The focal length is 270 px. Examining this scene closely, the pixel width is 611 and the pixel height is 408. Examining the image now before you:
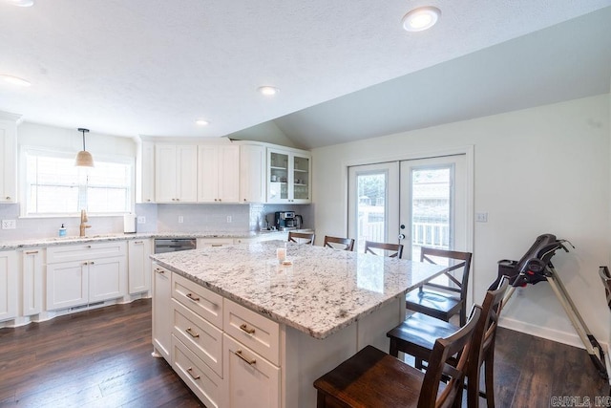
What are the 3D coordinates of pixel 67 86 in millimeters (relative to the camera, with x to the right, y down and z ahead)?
(-2038, -1005, 2334)

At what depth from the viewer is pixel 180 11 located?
4.63ft

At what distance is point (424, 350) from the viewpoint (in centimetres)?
142

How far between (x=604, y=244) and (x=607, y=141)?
0.93 metres

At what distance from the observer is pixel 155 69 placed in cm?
203

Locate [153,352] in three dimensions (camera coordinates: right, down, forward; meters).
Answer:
(-1.37, 1.33, 2.46)

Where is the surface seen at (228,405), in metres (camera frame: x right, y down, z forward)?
(-0.42, 1.11, 1.50)

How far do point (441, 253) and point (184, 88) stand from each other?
264 centimetres

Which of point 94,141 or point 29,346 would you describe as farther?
point 94,141

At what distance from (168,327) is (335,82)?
2361 mm

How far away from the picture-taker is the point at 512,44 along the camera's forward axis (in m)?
2.35

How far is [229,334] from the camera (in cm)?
146

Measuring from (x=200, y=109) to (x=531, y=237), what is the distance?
3751 mm

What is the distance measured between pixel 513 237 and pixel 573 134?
3.73 ft

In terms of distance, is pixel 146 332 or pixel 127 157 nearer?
pixel 146 332

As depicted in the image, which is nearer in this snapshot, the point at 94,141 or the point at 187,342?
the point at 187,342

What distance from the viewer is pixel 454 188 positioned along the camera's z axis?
3.40 m

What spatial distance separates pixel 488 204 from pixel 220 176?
3617 mm

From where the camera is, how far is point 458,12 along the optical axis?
1.40 m

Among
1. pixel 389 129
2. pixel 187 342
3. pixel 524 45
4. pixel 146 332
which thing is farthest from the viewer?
pixel 389 129

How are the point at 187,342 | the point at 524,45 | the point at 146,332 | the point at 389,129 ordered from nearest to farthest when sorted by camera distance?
the point at 187,342, the point at 524,45, the point at 146,332, the point at 389,129

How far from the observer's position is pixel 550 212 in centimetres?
275

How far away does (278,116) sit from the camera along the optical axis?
10.2ft
